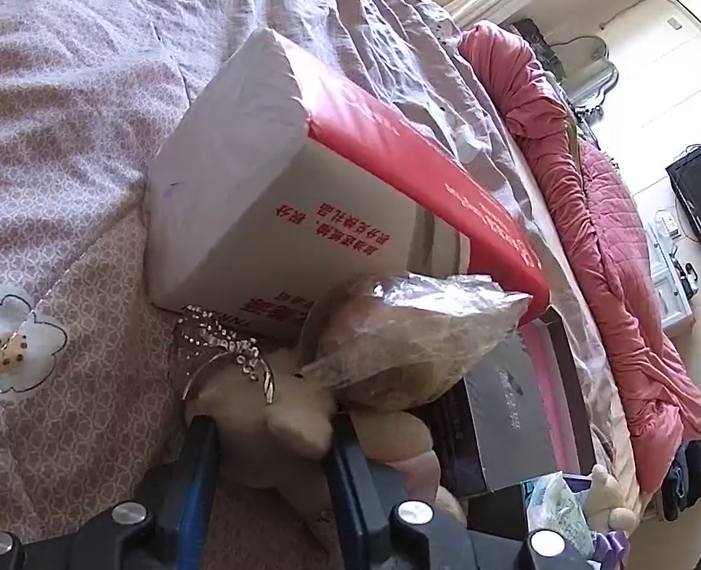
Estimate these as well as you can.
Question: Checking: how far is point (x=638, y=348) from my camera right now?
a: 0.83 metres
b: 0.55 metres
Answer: a: 0.83 metres

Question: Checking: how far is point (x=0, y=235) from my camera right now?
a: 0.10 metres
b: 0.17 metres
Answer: a: 0.10 metres

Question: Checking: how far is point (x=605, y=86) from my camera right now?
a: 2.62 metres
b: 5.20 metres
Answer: a: 2.62 metres

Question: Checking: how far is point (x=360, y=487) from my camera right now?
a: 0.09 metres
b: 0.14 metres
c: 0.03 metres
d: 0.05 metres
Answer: a: 0.09 metres

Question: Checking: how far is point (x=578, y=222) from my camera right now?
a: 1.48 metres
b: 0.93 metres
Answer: b: 0.93 metres

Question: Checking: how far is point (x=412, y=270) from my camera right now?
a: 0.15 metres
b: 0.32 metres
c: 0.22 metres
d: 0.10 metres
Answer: a: 0.15 metres

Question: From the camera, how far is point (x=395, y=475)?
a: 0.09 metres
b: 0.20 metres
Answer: a: 0.09 metres

